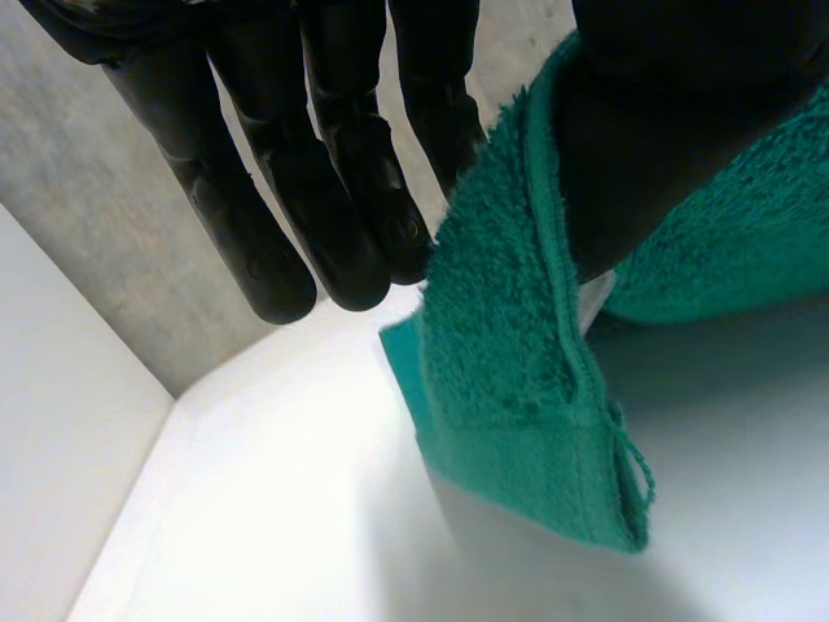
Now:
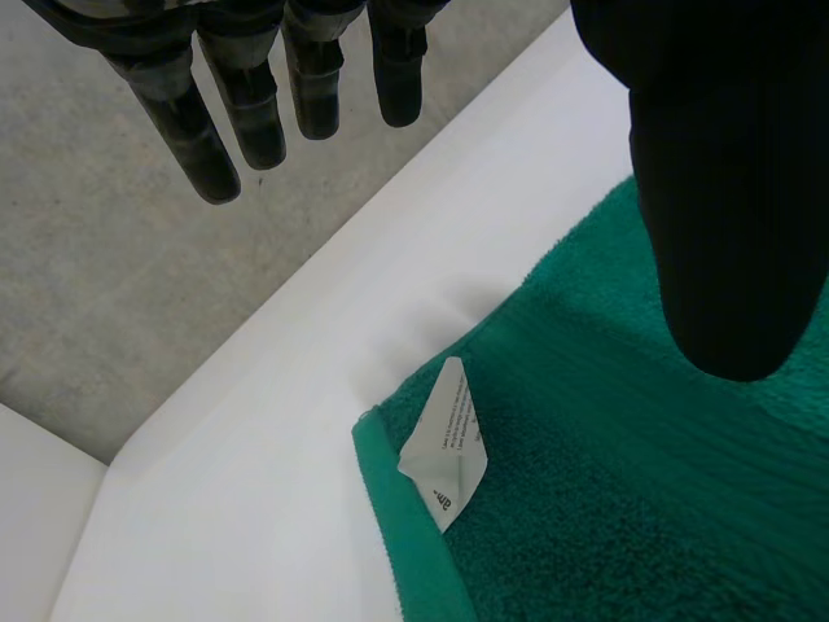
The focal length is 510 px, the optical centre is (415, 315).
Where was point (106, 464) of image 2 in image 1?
[175, 398]
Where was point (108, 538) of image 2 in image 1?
[179, 448]
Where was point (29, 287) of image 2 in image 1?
[155, 239]
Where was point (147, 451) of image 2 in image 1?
[215, 391]
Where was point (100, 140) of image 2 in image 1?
[239, 137]
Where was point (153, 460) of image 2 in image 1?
[221, 398]
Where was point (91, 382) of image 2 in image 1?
[179, 327]
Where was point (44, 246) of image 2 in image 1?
[175, 211]
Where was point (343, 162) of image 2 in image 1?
[424, 192]
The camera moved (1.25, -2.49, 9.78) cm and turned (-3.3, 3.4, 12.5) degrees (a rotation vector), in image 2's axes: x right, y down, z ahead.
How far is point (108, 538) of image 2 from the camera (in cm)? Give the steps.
Same point in image 1: (179, 448)
Lens distortion: small
With the camera's turn undone = (179, 448) rotated by (3.3, -3.4, -12.5) degrees = (178, 472)
Shift in x = 178 - 108 = 70 px
Pixels from centre = 178 - 415 = -237 px
Depth = (focal length * move right - pixels from centre * move ahead) / shift = (510 * 1.25 - (-237) * 9.78) / 70 = (637.5 - (-2317.86)) / 70 = 2955.36 / 70 = 42.2 cm
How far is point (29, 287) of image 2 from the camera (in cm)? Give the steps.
Same point in image 1: (155, 239)
Lens distortion: small
With the camera's turn undone = (155, 239) rotated by (3.3, -3.4, -12.5) degrees = (100, 270)
Shift in x = 100 - 29 = 71 px
Pixels from centre = 100 - 415 = -315 px
Depth = (focal length * move right - pixels from centre * move ahead) / shift = (510 * 1.25 - (-315) * 9.78) / 71 = (637.5 - (-3080.7)) / 71 = 3718.2 / 71 = 52.4 cm
